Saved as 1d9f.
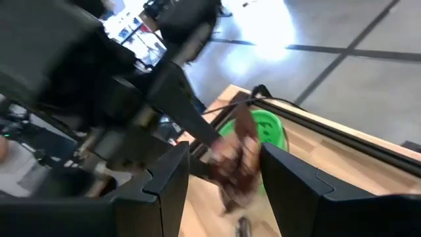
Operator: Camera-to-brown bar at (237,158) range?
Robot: The depth is 10.6 centimeters.
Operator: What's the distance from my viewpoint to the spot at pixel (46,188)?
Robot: 11.9 centimeters from the camera.
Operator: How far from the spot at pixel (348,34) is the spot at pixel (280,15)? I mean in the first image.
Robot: They're about 133.6 centimeters apart.
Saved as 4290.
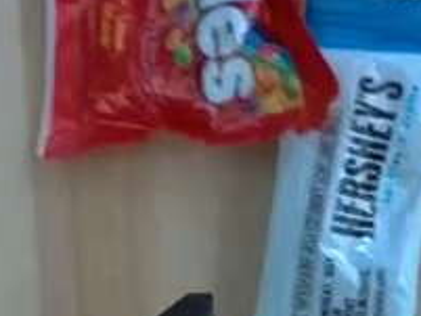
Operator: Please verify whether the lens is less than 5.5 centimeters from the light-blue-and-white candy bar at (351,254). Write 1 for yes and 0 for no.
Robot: 0
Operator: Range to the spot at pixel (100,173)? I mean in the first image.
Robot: I'd say 14.1 centimeters.
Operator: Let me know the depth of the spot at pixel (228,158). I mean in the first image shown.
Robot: 11.1 centimeters, roughly.
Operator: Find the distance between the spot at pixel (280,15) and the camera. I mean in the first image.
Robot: Roughly 303.3 centimeters.
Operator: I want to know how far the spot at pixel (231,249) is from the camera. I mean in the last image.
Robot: That's 14.2 centimeters.
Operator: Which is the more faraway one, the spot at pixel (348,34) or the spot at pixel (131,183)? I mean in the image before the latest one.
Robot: The spot at pixel (348,34), it's more distant.
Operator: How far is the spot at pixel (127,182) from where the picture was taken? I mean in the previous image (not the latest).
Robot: About 6.6 centimeters from the camera.
